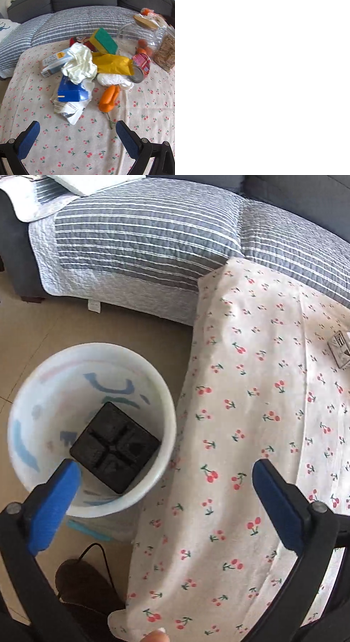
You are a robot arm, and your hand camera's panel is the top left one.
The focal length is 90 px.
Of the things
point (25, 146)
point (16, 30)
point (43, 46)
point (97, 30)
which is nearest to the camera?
point (25, 146)

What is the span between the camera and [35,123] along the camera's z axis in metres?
0.09

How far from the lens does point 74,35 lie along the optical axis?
0.35 metres

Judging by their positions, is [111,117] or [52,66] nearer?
[111,117]

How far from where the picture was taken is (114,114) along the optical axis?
19.2 centimetres

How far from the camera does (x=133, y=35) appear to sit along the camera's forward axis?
0.774 feet

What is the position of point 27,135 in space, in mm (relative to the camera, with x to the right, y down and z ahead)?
(-58, 46, 66)

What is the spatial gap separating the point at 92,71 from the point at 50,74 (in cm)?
13.3

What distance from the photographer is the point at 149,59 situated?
8.38 inches

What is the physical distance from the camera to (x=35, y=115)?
0.20 meters

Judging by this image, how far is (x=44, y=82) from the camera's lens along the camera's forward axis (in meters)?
0.26

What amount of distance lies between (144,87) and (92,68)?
0.15m

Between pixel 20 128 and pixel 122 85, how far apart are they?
0.980ft

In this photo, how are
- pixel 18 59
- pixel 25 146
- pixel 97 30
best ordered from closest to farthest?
pixel 25 146
pixel 97 30
pixel 18 59

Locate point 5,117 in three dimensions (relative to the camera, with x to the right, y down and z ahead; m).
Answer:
(-0.275, 0.098, 0.204)

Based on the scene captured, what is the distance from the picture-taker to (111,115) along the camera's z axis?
193 millimetres

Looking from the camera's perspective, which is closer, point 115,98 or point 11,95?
point 115,98

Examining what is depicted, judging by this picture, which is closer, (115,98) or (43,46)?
(115,98)

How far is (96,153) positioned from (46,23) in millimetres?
683

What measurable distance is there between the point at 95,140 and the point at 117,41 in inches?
13.65

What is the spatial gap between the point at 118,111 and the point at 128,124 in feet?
0.13

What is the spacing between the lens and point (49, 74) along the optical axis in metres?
0.26

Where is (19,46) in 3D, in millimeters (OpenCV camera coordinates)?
(-377, -247, 376)
